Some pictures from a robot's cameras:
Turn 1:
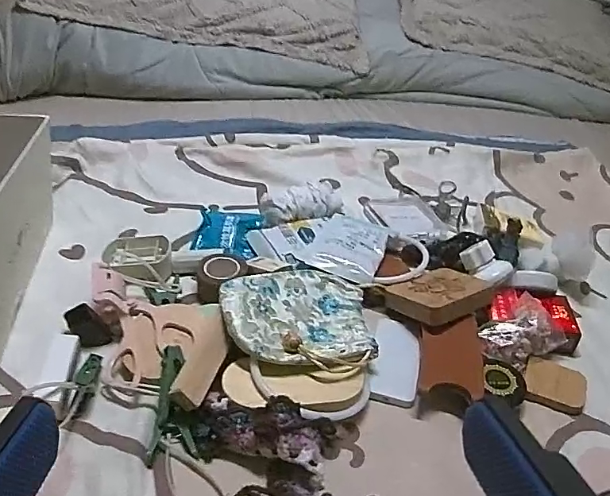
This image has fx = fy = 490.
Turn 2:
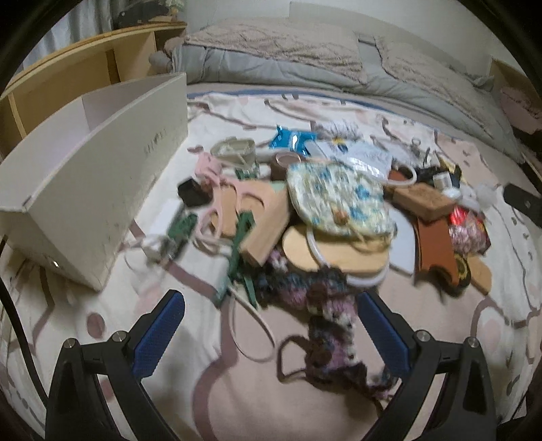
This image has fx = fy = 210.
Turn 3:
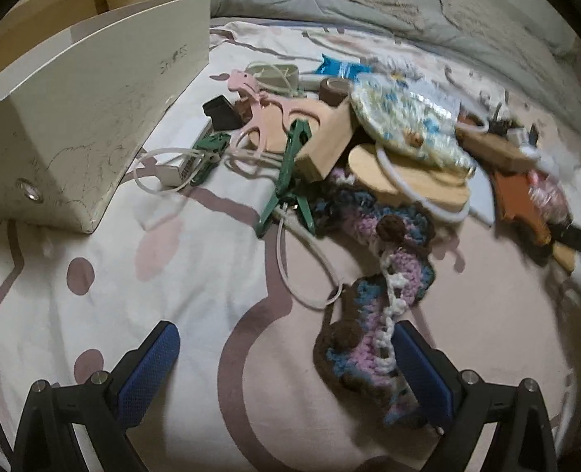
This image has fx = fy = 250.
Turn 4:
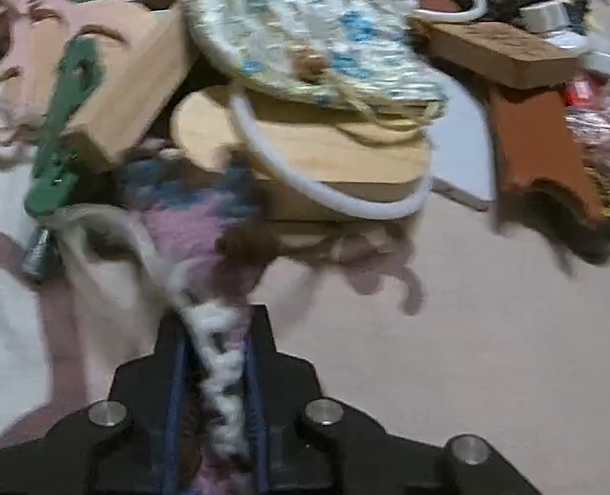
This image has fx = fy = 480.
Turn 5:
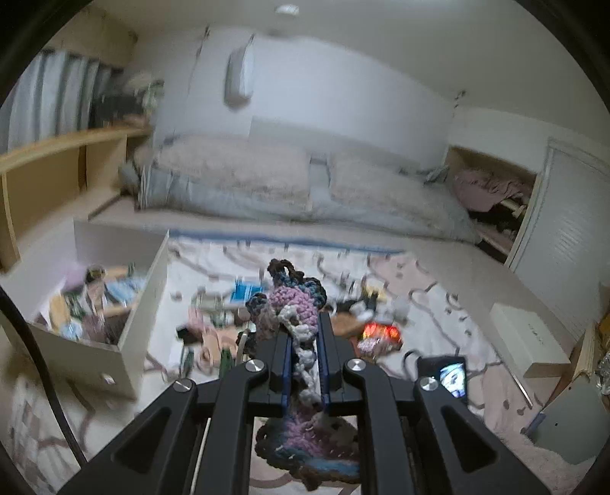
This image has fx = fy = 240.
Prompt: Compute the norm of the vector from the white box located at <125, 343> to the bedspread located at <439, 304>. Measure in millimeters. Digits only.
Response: 694

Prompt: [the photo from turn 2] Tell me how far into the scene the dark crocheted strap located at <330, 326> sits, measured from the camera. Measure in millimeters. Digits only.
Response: 130

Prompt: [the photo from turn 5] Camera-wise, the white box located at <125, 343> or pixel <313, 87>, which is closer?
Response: white box located at <125, 343>

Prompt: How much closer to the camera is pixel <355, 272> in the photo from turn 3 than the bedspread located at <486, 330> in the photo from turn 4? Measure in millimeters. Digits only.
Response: 26

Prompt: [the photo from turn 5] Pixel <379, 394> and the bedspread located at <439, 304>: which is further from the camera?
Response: bedspread located at <439, 304>

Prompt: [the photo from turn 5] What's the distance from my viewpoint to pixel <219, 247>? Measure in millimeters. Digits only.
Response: 594

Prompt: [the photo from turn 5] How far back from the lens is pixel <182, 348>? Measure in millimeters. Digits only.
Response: 307

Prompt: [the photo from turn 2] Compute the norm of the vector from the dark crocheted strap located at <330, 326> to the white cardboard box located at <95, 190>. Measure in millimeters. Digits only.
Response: 210

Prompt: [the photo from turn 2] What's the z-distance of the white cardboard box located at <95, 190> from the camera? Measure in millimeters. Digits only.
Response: 124

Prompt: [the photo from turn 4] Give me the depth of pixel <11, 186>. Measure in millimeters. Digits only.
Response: 137

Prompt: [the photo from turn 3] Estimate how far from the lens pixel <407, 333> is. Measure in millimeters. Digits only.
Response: 92

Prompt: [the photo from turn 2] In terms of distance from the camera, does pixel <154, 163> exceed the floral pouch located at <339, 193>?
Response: Yes

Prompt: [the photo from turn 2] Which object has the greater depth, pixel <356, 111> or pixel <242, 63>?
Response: pixel <242, 63>

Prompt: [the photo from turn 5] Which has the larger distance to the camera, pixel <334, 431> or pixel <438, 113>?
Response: pixel <438, 113>

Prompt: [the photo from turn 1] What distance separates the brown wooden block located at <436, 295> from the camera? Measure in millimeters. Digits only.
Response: 366

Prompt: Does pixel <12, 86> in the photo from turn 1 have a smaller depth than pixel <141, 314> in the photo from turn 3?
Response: No

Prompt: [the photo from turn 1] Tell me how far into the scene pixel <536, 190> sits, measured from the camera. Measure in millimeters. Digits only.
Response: 613

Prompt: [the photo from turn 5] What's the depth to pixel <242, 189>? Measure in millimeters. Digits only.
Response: 864

